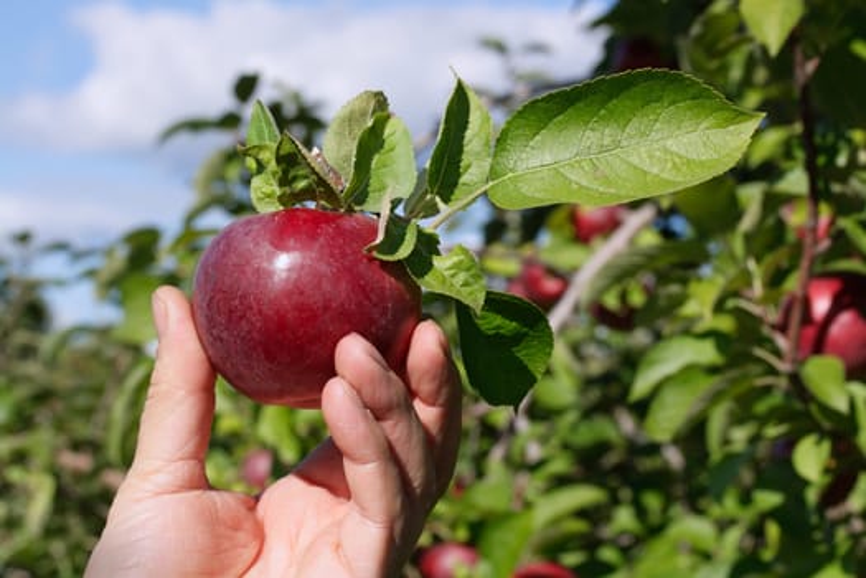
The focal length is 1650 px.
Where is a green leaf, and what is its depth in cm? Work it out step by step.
Position in the image: (617, 142)
Edge pixels: (492, 165), (759, 116)
Size in the image = √((759 - 492)² + (165 - 116)²) = 271 px
Real size ≈ 8.8 cm
Depth = focal length · real size / size in the image = 1650 · 8.8 / 271 = 53.6 cm
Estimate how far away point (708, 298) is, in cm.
80.8
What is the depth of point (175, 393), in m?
0.589
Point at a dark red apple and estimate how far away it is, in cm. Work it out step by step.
Position in the image: (297, 301)
Edge pixels: (195, 321), (411, 279)
Size in the image = √((411 - 195)² + (321 - 279)²) = 220 px
Real size ≈ 7.3 cm
Depth = focal length · real size / size in the image = 1650 · 7.3 / 220 = 54.8 cm
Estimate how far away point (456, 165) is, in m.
0.558
